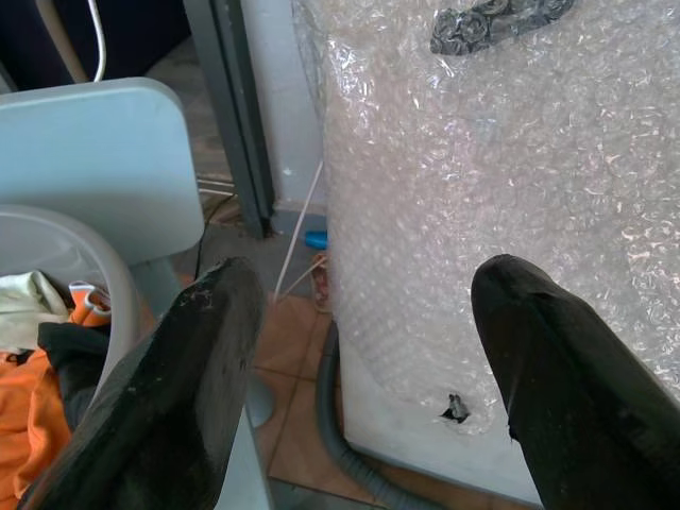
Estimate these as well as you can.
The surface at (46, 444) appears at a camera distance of 279 mm.
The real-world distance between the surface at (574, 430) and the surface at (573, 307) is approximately 20 mm.
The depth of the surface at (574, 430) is 63 mm.
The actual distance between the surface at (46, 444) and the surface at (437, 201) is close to 290 mm.
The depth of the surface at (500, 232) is 224 mm.
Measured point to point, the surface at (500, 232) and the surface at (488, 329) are 140 mm apart.
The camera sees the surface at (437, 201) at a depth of 227 mm.
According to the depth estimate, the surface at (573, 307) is 73 mm from the camera.
